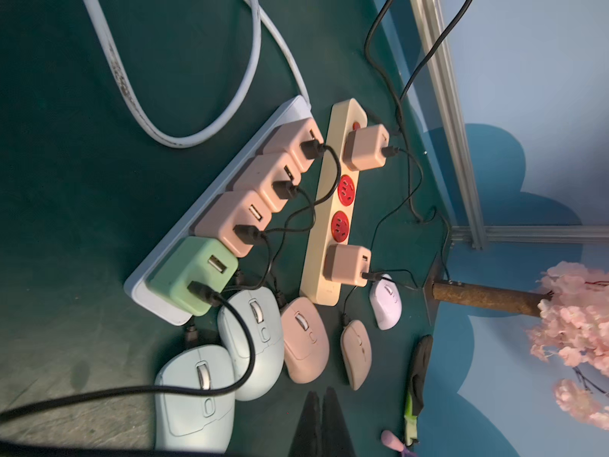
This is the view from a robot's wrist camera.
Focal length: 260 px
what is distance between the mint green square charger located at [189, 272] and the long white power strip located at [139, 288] My estimate is 1.8 in.
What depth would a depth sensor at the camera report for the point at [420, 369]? About 23.1 in from the camera.
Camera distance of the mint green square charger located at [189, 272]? Its depth is about 5.8 in.
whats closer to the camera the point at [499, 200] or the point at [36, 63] It looks like the point at [36, 63] is nearer.
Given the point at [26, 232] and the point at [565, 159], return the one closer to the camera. That's the point at [26, 232].
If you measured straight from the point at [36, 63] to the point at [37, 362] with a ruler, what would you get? ~6.2 in
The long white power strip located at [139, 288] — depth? It's 6.6 in away.
